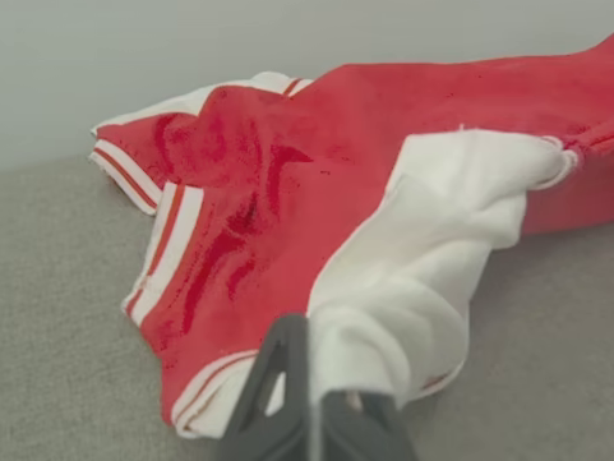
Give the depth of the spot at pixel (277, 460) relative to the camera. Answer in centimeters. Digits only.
7.3
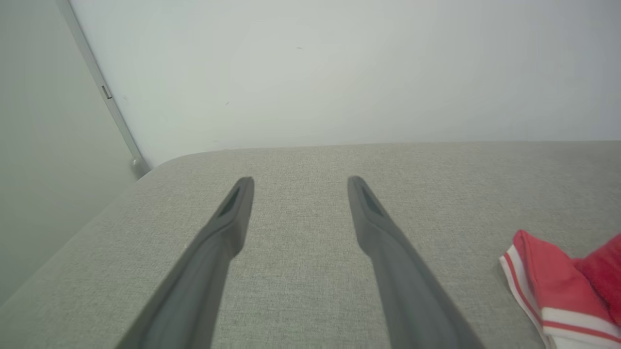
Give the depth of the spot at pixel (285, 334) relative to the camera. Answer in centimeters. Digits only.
17.7
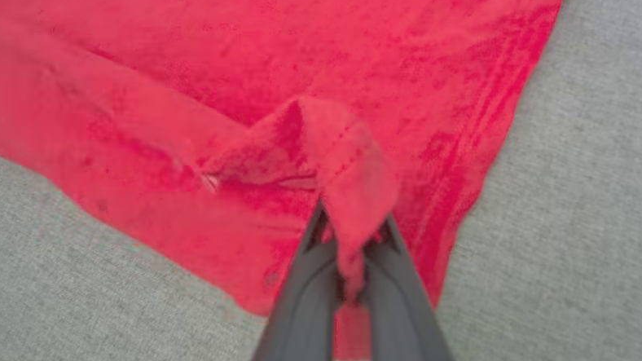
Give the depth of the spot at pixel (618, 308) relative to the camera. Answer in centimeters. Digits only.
13.7
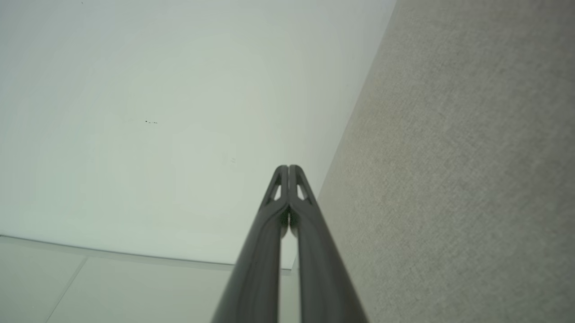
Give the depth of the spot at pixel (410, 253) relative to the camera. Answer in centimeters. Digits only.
19.3
